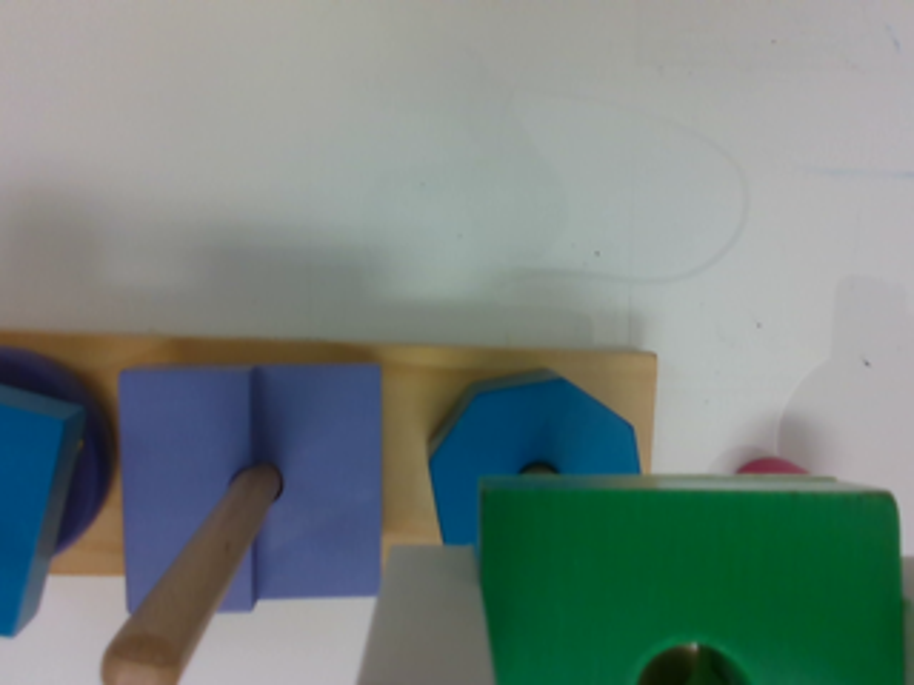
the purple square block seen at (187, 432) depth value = 10.7 inches.
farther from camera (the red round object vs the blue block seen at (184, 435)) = The red round object.
